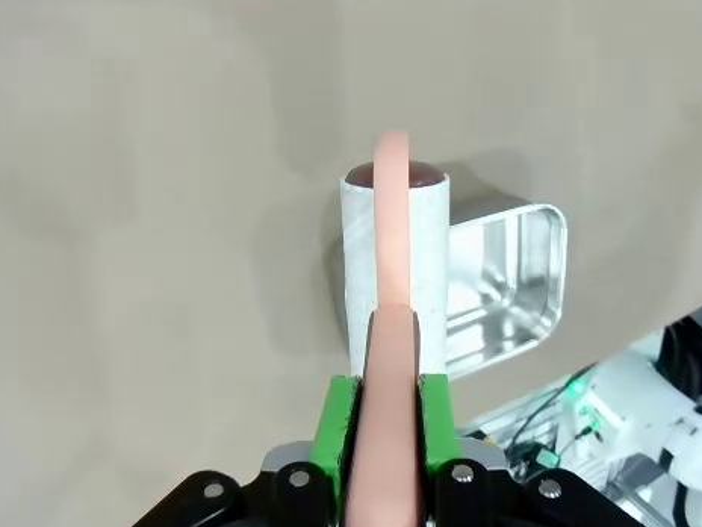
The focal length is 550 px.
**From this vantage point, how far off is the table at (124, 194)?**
0.331 meters.

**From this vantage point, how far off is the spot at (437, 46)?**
0.369 meters.

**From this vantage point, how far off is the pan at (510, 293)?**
0.475 meters.

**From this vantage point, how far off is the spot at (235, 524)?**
0.099 meters.

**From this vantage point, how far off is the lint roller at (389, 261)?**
0.186 meters.

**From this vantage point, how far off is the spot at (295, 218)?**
0.381 meters.

